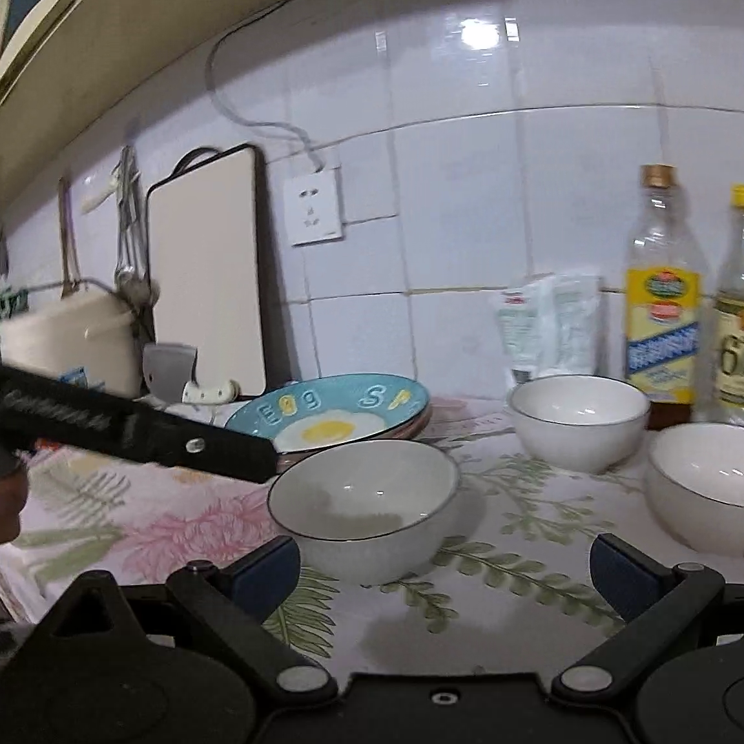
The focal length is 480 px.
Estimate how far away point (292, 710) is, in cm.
5.2
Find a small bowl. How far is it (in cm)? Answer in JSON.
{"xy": [578, 408], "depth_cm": 43.0}
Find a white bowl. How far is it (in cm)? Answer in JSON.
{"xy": [710, 502], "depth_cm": 23.5}
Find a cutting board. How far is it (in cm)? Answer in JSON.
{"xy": [201, 213], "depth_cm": 58.9}
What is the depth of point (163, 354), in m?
0.69
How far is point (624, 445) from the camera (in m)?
0.35
